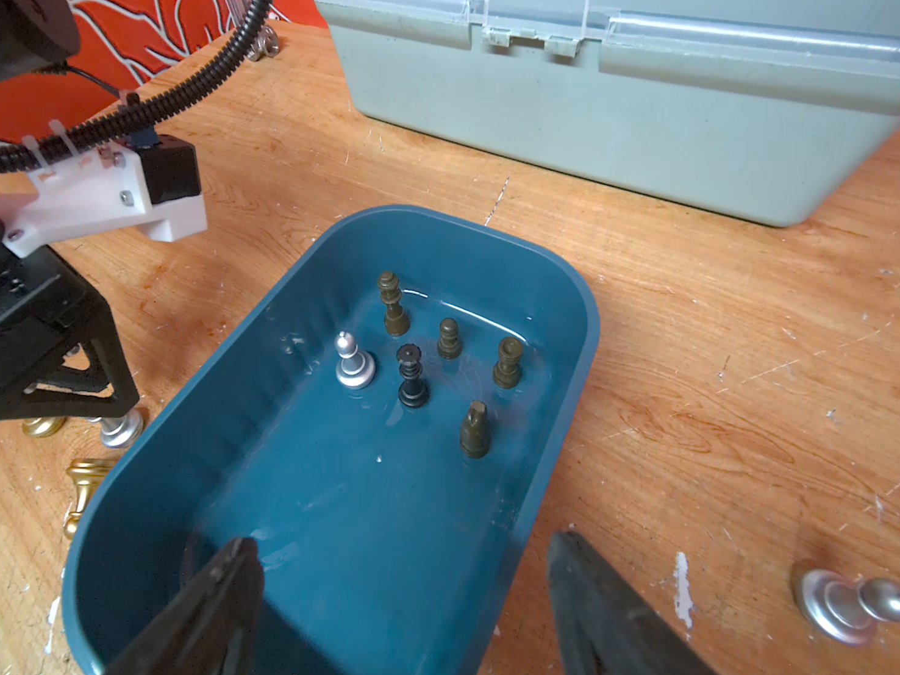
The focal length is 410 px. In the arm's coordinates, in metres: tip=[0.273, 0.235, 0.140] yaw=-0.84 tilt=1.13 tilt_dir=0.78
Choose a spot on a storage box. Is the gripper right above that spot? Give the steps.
Storage box: pixel (727, 116)
Going straight down, the gripper lands at: (435, 613)
Gap right in the picture ~ 0.194 m
Gap up in the picture ~ 0.229 m
Picture right, in the arm's axes = (cos(yaw), sin(yaw)) = (cos(-0.84), sin(-0.84)) = (0.667, -0.745)
Picture up, in the arm's axes = (-sin(yaw), cos(yaw)) = (0.745, 0.667)
Move = gap right * picture right + gap up * picture up = 0.194 * (0.667, -0.745) + 0.229 * (0.745, 0.667) = (0.300, 0.008) m
Goal = tip + move = (0.273, 0.235) + (0.300, 0.008) = (0.573, 0.243) m
Length of the move = sqrt(0.300**2 + 0.008**2) = 0.300 m
Lined up (within 0.02 m)? 0.300 >= 0.02, so no
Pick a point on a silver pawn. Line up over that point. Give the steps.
Silver pawn: pixel (357, 366)
Going straight down, the gripper lands at: (435, 613)
Gap right in the picture ~ -0.043 m
Gap up in the picture ~ 0.119 m
Picture right, in the arm's axes = (cos(yaw), sin(yaw)) = (cos(-0.84), sin(-0.84)) = (0.667, -0.745)
Picture up, in the arm's axes = (-sin(yaw), cos(yaw)) = (0.745, 0.667)
Move = gap right * picture right + gap up * picture up = -0.043 * (0.667, -0.745) + 0.119 * (0.745, 0.667) = (0.060, 0.111) m
Goal = tip + move = (0.273, 0.235) + (0.060, 0.111) = (0.333, 0.346) m
Length of the move = sqrt(0.060**2 + 0.111**2) = 0.126 m
Lined up before moving (within 0.02 m)? 0.126 >= 0.02, so no
